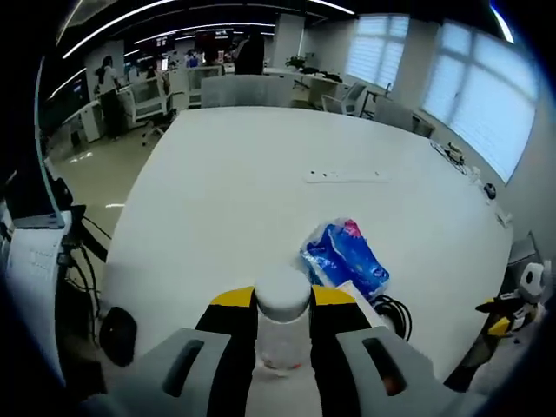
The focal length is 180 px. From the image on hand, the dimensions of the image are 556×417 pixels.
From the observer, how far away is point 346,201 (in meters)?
0.418

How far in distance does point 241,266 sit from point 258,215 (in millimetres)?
111

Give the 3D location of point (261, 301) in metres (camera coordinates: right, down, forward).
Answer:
(-0.013, 0.056, 0.097)

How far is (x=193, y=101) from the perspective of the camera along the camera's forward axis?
1868 millimetres

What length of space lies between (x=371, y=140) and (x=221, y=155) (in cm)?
65.1

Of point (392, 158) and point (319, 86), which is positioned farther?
point (319, 86)

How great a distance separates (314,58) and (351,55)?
1.642m

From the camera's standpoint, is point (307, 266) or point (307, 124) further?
point (307, 124)

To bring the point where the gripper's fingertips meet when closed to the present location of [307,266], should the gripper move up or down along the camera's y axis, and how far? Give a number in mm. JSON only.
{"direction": "down", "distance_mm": 43}

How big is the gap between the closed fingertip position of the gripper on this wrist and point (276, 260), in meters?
0.173

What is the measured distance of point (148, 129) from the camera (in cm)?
222.8

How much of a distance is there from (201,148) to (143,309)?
1.490 feet

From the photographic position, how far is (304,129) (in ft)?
2.227

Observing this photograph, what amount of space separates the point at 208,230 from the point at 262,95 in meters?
0.879

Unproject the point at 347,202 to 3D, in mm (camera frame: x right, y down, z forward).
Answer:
(150, -8, 413)

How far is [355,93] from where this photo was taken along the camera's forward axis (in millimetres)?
2096

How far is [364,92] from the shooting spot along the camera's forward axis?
100.40 inches

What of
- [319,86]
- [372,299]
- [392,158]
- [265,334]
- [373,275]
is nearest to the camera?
[265,334]

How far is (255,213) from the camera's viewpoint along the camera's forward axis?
14.02 inches

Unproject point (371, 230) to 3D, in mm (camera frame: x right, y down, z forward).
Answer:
(191, 53, 364)

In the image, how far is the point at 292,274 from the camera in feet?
0.352

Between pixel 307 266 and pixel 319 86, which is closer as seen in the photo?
pixel 307 266

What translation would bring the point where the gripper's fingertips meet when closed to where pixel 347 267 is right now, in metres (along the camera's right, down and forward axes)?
(0.097, 0.040, 0.127)

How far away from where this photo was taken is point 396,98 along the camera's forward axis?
7.427 feet

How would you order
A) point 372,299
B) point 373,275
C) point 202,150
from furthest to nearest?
point 202,150
point 373,275
point 372,299

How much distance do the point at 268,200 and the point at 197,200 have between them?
0.500 feet

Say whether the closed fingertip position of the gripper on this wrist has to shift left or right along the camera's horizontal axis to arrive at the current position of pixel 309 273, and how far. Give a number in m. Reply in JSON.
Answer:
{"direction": "right", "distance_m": 0.045}
